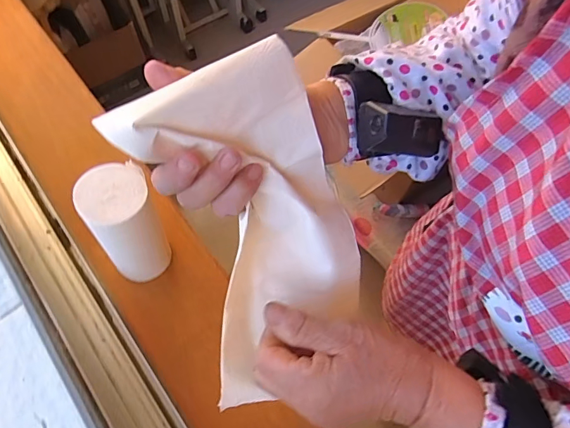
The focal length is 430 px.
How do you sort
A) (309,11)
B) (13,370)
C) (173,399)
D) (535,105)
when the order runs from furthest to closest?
(309,11), (13,370), (173,399), (535,105)

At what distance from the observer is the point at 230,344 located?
13.21 inches

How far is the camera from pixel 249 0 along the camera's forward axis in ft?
6.200

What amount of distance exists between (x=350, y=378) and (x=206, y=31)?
1957 millimetres

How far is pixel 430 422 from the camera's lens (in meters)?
0.276

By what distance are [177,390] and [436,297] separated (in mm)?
387

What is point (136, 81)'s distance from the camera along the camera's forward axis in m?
1.723

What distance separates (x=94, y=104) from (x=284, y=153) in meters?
0.413

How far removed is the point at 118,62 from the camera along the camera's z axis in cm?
160.1

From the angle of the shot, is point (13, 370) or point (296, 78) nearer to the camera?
point (296, 78)

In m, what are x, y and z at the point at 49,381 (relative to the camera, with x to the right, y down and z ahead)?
(-0.241, 0.171, 0.437)

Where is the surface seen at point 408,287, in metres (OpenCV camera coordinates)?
(0.179, 0.107, 0.621)

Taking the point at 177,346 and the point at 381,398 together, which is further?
the point at 177,346

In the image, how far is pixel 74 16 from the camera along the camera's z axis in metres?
1.447

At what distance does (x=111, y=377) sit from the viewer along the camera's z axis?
0.426 meters

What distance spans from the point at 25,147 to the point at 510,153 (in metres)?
0.557

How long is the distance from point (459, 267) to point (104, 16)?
156.0 cm

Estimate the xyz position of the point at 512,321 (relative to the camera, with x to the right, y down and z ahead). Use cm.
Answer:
(16.8, 8.0, 31.8)

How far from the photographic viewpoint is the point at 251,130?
0.937ft

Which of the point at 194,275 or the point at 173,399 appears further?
the point at 194,275

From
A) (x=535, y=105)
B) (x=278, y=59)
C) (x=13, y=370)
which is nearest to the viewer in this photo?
(x=535, y=105)

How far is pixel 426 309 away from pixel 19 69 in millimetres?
682

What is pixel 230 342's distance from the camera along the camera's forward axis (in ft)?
1.093
